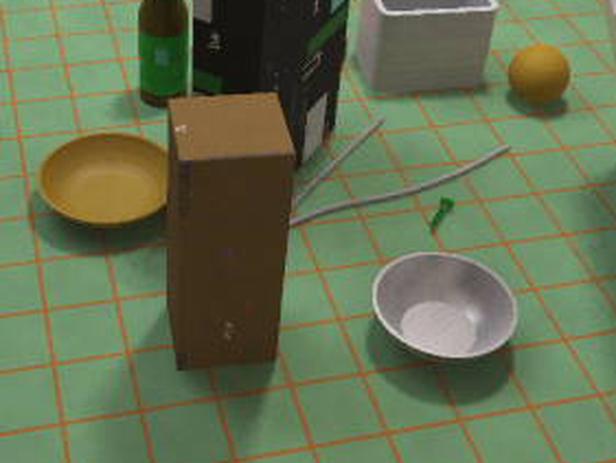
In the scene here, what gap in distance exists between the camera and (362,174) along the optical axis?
0.974m

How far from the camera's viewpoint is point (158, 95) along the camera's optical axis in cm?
101.1

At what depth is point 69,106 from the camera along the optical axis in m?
1.012

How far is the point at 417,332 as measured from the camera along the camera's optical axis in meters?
0.836

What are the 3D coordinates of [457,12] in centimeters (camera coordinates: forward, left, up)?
(102.2, -13.6, 20.1)

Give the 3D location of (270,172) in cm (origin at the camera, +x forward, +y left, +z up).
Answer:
(68.6, 2.3, 3.6)

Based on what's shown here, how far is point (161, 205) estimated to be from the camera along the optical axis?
88.1cm

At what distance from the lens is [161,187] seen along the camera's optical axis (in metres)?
0.922

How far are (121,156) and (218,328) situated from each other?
0.238 m

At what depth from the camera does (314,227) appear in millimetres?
918

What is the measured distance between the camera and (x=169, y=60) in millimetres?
986

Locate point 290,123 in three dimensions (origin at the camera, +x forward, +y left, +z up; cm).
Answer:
(91.0, 1.5, 8.8)

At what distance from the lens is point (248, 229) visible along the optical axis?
2.346ft
